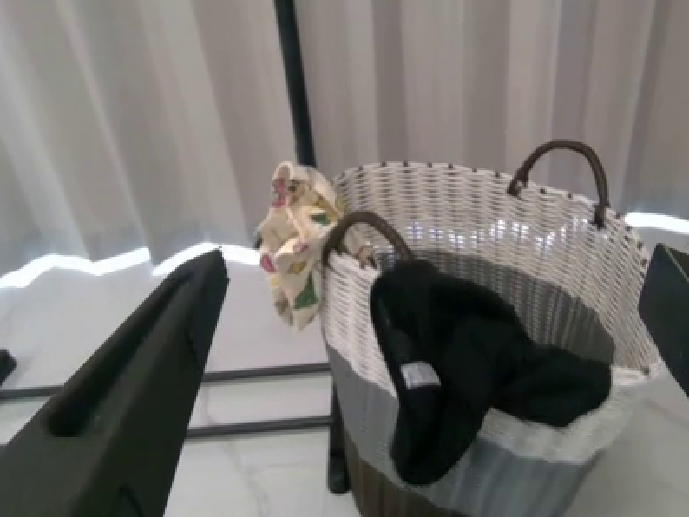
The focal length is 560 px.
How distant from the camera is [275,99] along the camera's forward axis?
1367mm

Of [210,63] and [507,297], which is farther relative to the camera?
[210,63]

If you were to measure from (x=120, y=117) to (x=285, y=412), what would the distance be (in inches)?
33.06

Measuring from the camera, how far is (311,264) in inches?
23.93

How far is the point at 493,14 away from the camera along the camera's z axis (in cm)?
125.0

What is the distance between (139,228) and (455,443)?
1250mm

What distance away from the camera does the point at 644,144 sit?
1.399 metres

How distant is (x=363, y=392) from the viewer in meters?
0.660

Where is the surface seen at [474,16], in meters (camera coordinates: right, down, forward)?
(0.290, -0.537, 1.247)

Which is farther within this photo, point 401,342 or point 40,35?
point 40,35

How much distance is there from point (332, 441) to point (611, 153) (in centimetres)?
101.9

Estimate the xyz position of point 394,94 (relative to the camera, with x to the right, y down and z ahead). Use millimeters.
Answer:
(121, -386, 1340)

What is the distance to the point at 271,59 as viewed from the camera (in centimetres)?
131.8

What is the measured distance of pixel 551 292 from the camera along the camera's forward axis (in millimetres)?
787

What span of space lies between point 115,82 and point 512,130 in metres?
0.954

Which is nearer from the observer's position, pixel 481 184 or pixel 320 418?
pixel 481 184

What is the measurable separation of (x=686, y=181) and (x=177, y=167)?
4.369 feet

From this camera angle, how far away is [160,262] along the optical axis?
151.6cm

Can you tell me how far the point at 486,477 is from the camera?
59.6cm

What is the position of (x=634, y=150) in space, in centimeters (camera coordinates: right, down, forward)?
(74.4, -27.9, 139.6)

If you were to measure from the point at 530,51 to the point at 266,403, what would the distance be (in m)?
0.968

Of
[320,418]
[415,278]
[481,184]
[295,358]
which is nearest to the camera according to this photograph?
[415,278]

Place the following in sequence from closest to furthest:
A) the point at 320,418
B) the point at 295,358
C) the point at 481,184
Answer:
the point at 481,184
the point at 320,418
the point at 295,358
